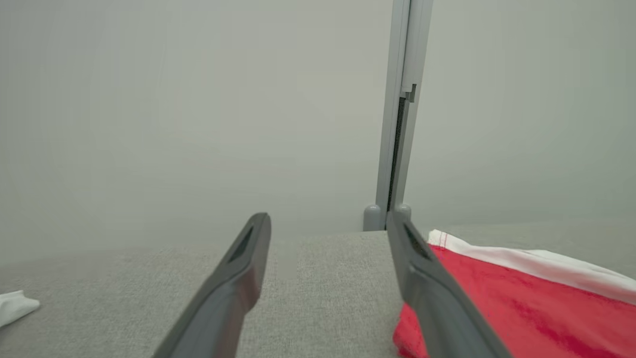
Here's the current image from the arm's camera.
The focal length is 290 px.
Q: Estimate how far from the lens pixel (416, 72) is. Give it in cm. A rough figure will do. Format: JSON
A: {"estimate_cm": 57}
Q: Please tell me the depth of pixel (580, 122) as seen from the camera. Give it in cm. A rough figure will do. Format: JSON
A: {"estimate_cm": 62}
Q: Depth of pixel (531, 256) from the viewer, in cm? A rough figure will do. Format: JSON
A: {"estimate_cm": 24}
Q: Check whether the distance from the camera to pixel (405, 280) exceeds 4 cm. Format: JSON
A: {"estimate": true}
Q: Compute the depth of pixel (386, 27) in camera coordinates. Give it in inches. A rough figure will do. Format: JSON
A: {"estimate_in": 21}
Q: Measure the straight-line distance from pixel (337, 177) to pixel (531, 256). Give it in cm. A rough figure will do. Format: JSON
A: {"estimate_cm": 43}
